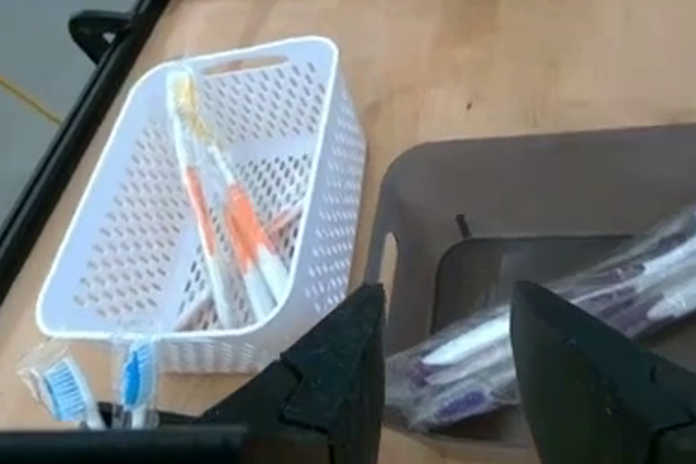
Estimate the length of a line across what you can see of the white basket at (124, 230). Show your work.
Real span ≈ 16.5 cm
Edge pixels: (97, 161), (354, 236)
Apparent span = √((354 − 97)² + (236 − 161)²) = 268 px
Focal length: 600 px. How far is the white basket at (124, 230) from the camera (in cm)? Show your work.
Depth = focal length × real span / apparent span = 600 × 16.5 / 268 = 36.9 cm
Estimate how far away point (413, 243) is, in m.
0.315
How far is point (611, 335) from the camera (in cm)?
8.2
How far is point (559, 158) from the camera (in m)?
0.281
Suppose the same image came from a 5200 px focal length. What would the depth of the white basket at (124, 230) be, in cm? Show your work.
Depth = focal length × real span / apparent span = 5200 × 16.5 / 268 = 320.1 cm
